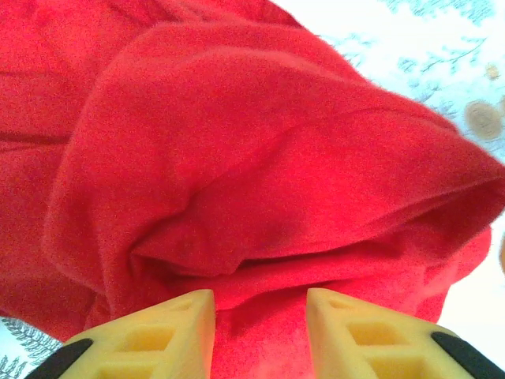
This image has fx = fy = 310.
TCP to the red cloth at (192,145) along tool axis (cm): 4.5
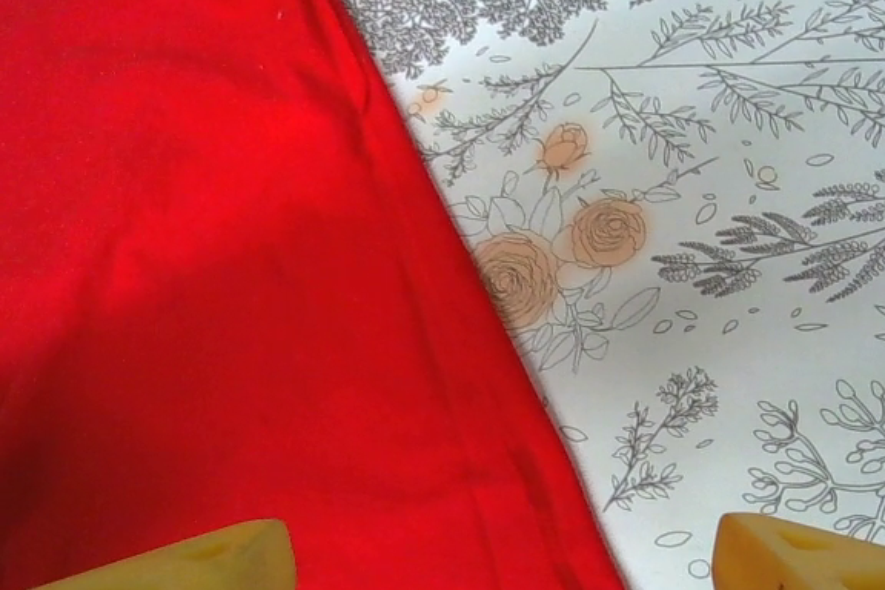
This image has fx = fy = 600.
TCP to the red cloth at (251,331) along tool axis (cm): 16.2
